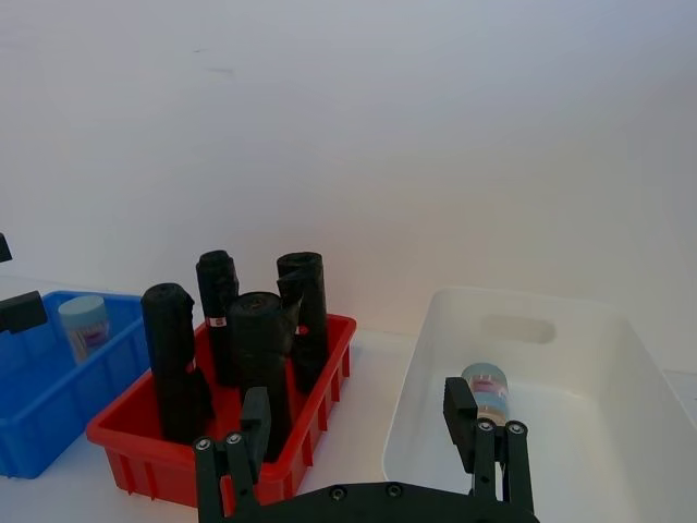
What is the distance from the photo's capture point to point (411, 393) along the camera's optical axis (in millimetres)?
362

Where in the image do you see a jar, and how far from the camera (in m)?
(84, 325), 0.512 m

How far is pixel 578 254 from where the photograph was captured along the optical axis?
507mm

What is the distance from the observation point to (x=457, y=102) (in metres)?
0.484

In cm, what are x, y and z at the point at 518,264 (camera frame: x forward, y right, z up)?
(53.2, 21.4, -0.3)

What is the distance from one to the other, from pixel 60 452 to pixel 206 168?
379 millimetres

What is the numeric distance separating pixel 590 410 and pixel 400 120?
38.5 cm

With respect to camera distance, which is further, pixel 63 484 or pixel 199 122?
pixel 199 122

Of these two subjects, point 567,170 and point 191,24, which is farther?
point 191,24

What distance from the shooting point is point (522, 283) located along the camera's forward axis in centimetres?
54.0

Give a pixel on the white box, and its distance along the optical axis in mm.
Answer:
[523, 300], 471 mm

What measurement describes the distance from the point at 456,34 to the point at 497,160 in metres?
0.144

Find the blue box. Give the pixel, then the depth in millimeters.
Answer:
[38, 418], 381 millimeters

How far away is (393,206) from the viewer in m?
0.550

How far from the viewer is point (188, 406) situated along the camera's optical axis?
40.3cm

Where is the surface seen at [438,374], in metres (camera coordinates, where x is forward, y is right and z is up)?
(0.505, 0.108, -0.132)

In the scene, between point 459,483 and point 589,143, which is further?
point 589,143

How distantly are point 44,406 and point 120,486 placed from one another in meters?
0.100

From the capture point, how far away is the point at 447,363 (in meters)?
0.512

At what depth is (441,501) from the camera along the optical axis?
110mm
